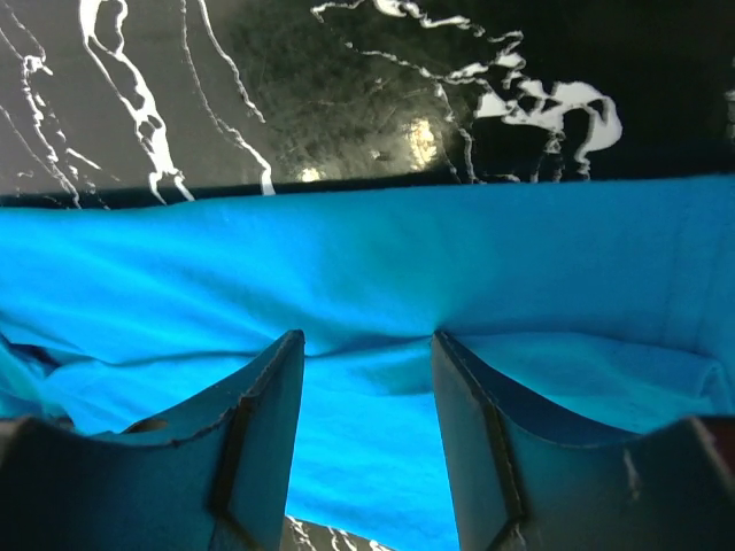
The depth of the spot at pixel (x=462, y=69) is 0.103 meters.
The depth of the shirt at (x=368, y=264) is 0.144 meters.
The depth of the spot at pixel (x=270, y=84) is 0.127 meters.
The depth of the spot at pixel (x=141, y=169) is 0.172 meters.
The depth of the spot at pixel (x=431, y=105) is 0.111 meters.
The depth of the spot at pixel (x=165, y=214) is 0.169 meters.
